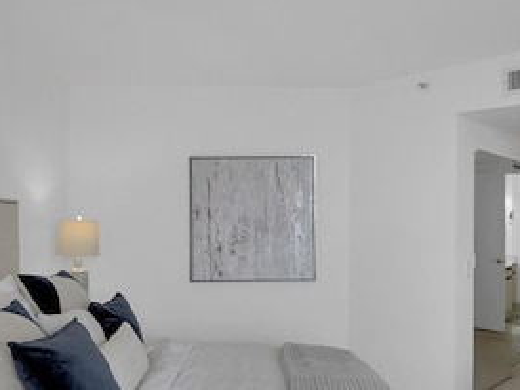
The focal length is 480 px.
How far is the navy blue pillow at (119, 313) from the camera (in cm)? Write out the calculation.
Edge pixels: (87, 307), (143, 336)
True size ≈ 31.7 cm
Size in the image = √((143 - 87)² + (336 - 307)²) = 63 px
Depth = focal length × true size / size in the image = 480 × 31.7 / 63 = 241.5 cm
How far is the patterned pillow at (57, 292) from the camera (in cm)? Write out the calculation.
Edge pixels: (25, 294), (86, 291)
True size ≈ 32.4 cm
Size in the image = √((86 - 25)² + (294 - 291)²) = 61 px
Depth = focal length × true size / size in the image = 480 × 32.4 / 61 = 255.0 cm
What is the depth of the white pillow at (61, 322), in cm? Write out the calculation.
Edge pixels: (36, 319), (104, 334)
True size ≈ 29.7 cm
Size in the image = √((104 - 36)² + (334 - 319)²) = 70 px
Depth = focal length × true size / size in the image = 480 × 29.7 / 70 = 203.7 cm
